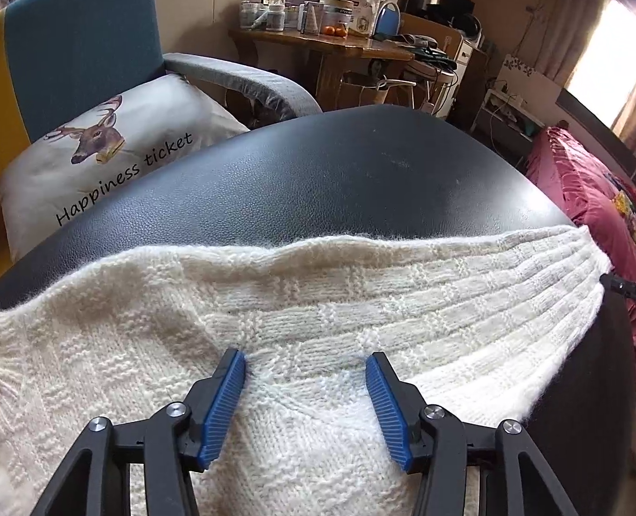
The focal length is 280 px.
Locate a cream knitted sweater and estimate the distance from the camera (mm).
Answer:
(304, 318), 125 mm

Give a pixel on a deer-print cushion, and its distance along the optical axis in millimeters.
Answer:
[115, 161], 353 millimeters

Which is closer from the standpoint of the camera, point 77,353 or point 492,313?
point 77,353

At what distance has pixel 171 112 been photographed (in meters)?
0.415

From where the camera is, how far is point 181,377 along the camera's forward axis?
0.317 ft

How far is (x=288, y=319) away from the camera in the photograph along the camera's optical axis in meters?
0.123

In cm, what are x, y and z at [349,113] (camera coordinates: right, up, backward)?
(4.1, 18.3, -31.7)

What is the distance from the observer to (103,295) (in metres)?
0.103

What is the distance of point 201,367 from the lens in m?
0.101

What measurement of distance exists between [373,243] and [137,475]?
16.2 centimetres

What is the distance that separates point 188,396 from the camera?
0.075 metres

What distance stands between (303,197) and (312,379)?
13.0 cm

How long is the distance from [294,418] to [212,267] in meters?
0.078

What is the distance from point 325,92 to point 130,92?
57.7 cm

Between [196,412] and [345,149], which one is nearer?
[196,412]

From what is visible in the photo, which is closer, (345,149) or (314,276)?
(314,276)

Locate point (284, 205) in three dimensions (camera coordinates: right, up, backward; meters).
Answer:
(-0.023, 0.036, -0.190)

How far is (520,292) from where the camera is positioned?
16.1 cm

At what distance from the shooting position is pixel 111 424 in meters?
0.056
